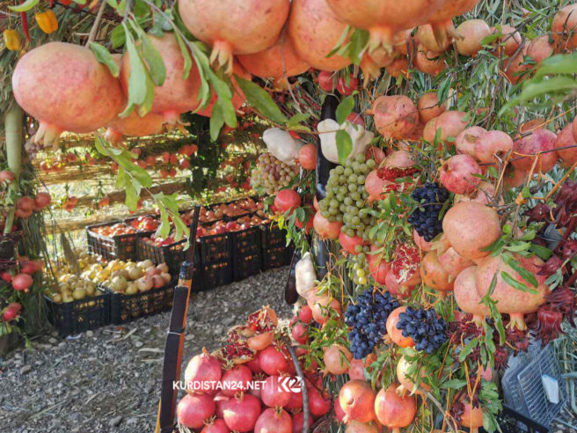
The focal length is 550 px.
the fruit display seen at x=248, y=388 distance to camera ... 1.543 m
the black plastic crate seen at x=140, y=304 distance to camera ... 2.812 m
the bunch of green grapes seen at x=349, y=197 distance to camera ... 1.267 m
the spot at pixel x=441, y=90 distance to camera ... 1.097 m
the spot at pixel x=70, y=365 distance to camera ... 2.357 m
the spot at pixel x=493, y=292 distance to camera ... 0.787 m
